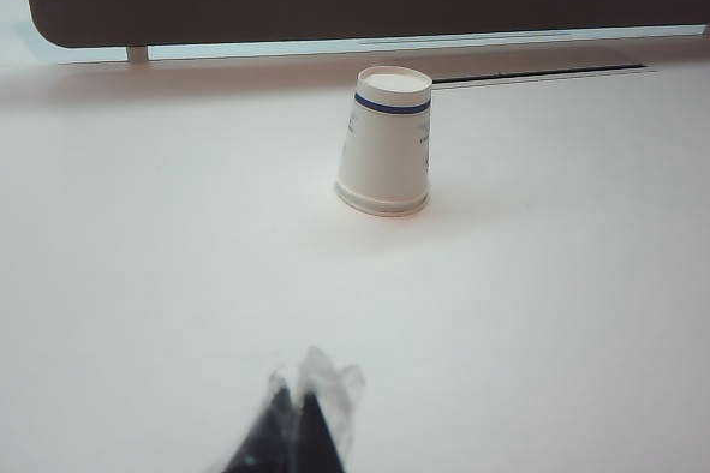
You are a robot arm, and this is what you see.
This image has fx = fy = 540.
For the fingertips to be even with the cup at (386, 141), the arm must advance 0.290 m.
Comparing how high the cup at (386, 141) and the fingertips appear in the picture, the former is higher.
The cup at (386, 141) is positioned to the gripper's right.
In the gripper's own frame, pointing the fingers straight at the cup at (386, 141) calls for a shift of 0.035 m to the right and 0.080 m down.
